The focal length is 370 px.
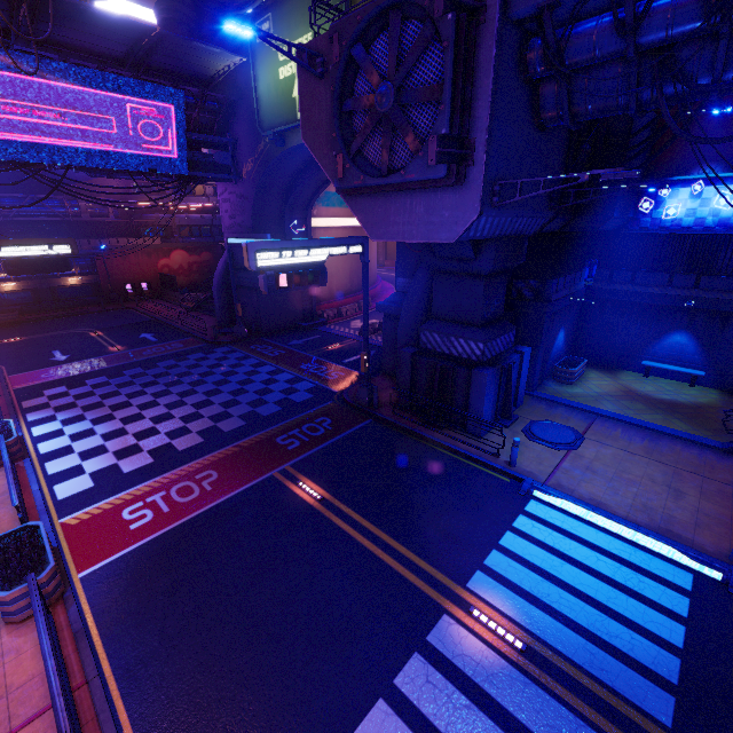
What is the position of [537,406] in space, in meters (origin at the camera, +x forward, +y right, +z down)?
(16.44, 7.68, 1.77)

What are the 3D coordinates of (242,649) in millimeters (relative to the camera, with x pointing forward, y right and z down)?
(7289, -2471, 5638)

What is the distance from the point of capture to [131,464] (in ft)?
42.9

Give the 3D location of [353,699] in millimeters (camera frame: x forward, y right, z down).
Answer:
(6508, -234, 5908)

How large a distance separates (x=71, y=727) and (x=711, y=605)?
40.3 ft

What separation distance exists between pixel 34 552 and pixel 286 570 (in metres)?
5.67

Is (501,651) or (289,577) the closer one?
(501,651)

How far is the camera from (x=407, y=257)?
17625mm

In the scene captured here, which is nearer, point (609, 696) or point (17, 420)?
point (609, 696)

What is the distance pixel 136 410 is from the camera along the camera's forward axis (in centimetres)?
1691

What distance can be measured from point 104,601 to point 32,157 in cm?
2086

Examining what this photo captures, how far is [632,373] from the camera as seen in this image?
1952cm

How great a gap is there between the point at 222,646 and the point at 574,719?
6.51 meters

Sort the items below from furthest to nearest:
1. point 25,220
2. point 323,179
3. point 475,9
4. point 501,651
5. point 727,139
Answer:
1. point 25,220
2. point 323,179
3. point 475,9
4. point 727,139
5. point 501,651

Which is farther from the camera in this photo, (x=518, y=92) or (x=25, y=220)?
(x=25, y=220)

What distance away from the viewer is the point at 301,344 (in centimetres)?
2612

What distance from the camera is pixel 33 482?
1188 centimetres

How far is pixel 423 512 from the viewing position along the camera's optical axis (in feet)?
35.1

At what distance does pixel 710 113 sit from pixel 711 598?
82.4ft

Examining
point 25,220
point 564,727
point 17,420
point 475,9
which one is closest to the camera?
point 564,727

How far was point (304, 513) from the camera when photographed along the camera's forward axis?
10.7 m

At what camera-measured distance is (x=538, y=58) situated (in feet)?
29.9

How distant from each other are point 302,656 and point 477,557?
15.2 ft
